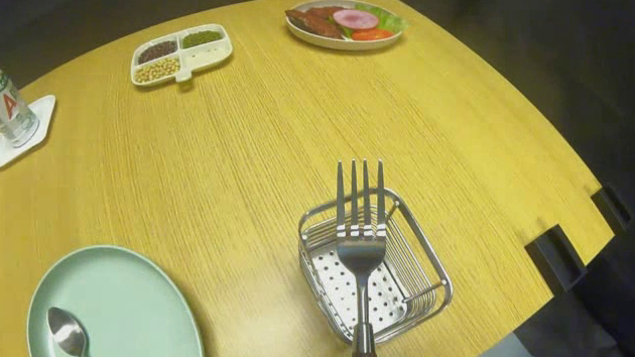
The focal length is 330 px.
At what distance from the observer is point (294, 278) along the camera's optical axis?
27.0 cm

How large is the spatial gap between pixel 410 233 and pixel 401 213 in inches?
1.29

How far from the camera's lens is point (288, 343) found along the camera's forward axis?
236 mm

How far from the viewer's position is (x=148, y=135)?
0.368 m

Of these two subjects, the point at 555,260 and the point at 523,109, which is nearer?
the point at 555,260

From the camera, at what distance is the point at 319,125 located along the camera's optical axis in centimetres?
37.9

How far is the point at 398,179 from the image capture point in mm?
333

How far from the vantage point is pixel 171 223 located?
299 millimetres

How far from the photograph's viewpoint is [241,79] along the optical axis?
0.434 meters

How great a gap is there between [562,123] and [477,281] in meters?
0.388

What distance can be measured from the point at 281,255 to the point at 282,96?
9.39 inches

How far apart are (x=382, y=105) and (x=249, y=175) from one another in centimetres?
19.4

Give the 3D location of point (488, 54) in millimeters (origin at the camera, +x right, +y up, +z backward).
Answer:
(317, 299, -536)

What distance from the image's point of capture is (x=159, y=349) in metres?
0.216

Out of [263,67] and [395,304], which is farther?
[263,67]

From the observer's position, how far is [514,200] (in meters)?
0.320

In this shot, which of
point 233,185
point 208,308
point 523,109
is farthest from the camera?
point 523,109

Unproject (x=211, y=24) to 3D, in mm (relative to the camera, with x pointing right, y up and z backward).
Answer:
(-213, 345, -530)

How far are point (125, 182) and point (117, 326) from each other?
180 mm

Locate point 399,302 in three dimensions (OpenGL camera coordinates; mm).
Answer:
(69, -121, -253)

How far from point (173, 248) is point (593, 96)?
0.636 metres

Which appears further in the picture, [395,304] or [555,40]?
[555,40]

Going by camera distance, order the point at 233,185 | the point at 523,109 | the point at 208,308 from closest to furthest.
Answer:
the point at 208,308, the point at 233,185, the point at 523,109
